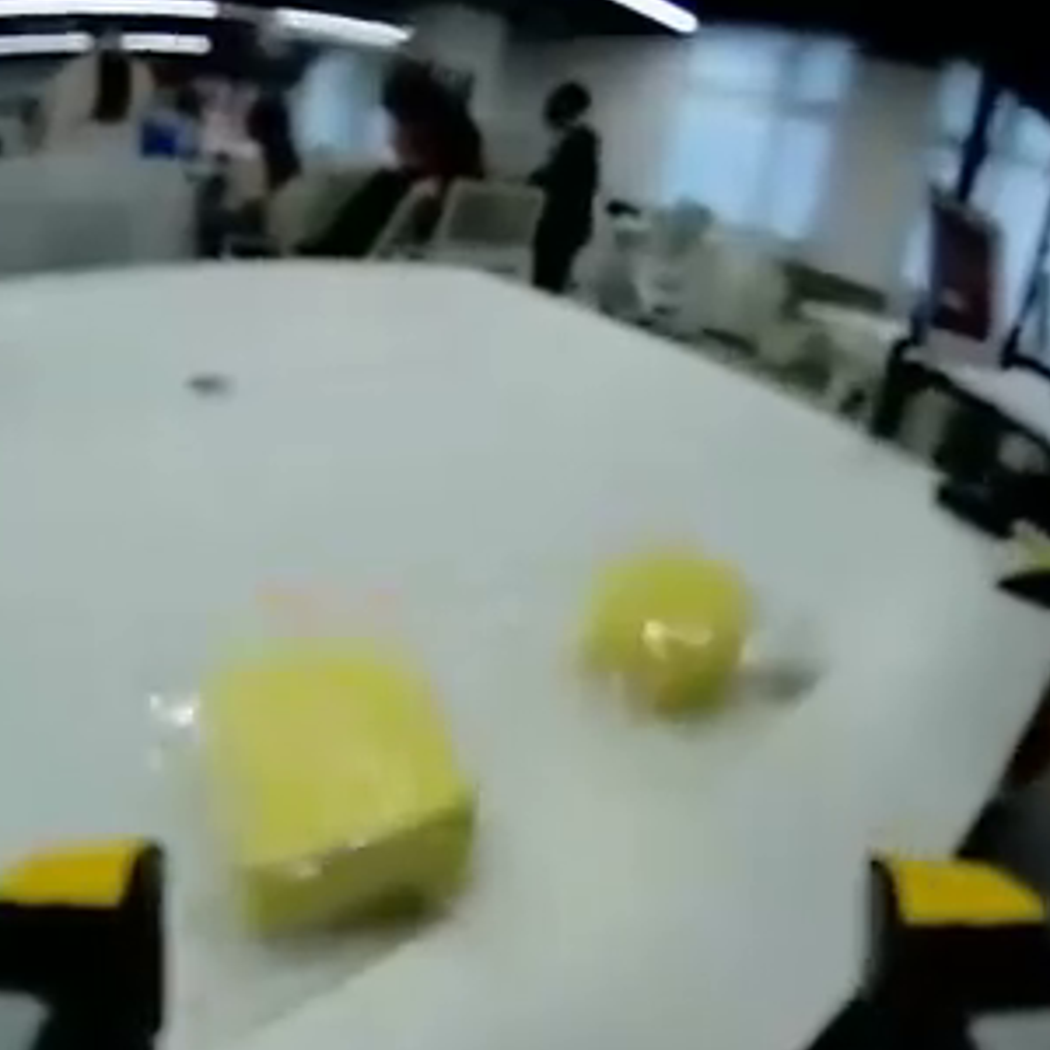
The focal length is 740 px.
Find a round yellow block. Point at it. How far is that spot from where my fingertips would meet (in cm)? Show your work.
Where the fingertips would meet: at (503, 795), depth ≈ 12.4 cm
Round yellow block: at (670, 617), depth ≈ 31.8 cm
Ahead = object depth - fingertip depth = 31.8 - 12.4 = 19.4 cm
Right of the fingertips ≈ 7.0 cm
Down from the fingertips ≈ -0.4 cm
Straight-line distance = √(ahead² + right² + down²) = √(19.4² + 7.0² + (-0.4)²) = 20.6 cm
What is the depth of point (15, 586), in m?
0.296
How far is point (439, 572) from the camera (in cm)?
38.7
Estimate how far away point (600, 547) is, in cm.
44.5
